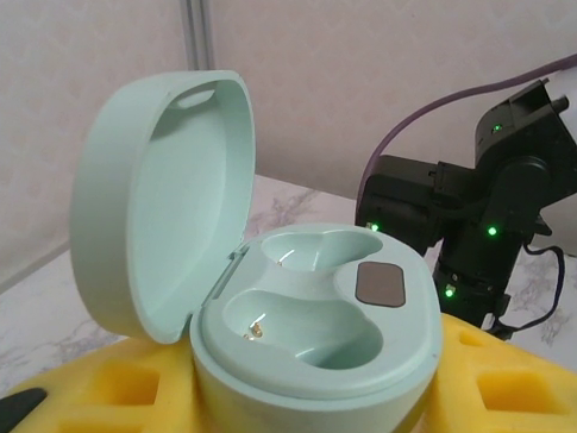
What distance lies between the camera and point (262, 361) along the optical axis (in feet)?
0.207

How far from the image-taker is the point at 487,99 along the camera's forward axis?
635mm

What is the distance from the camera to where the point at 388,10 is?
2.104 feet

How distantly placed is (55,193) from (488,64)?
24.45 inches

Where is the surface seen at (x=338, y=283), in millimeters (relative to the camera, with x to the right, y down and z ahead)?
(9, 12, 80)

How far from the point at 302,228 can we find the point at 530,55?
1.997 feet

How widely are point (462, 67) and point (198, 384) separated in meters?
0.659

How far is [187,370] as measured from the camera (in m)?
0.068

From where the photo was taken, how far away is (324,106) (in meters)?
0.766

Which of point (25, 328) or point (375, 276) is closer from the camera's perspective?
point (375, 276)

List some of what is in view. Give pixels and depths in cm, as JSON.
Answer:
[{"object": "pale green charging case", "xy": [315, 333], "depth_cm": 7.5}]

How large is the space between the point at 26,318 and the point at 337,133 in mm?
515

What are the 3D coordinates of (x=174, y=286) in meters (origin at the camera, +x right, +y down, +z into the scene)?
(-0.020, 0.012, 0.083)

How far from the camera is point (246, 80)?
81.6 centimetres

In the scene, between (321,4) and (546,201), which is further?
(321,4)

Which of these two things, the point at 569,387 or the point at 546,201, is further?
the point at 546,201

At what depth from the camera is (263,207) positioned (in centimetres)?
73.1

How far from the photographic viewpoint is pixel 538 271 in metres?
0.592
